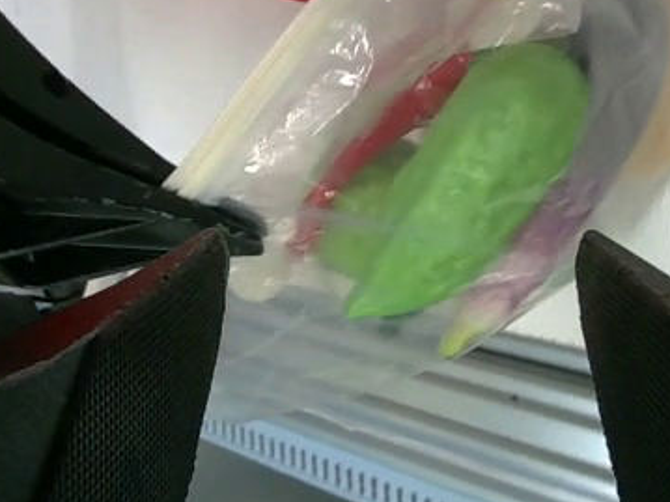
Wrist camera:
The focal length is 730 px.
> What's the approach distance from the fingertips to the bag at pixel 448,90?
Around 82 millimeters to go.
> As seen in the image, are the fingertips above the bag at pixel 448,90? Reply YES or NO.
NO.
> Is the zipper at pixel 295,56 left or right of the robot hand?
Confirmed: left.
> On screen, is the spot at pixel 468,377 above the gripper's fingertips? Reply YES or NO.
NO.
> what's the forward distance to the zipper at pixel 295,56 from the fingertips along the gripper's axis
About 71 millimeters along the axis.
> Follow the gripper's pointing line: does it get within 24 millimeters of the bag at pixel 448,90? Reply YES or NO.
NO
